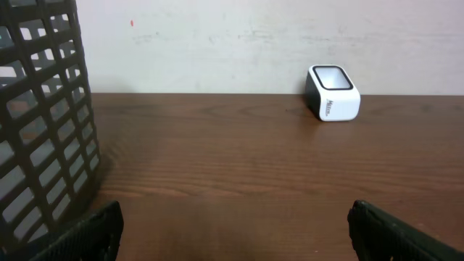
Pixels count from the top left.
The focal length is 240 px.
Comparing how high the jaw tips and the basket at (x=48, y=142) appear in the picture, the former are lower.
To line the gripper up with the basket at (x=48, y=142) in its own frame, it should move 17.1 centimeters to the left and 3.3 centimeters down.
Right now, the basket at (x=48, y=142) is 21.1 centimeters from the gripper tips.
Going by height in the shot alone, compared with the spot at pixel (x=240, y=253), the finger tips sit higher.
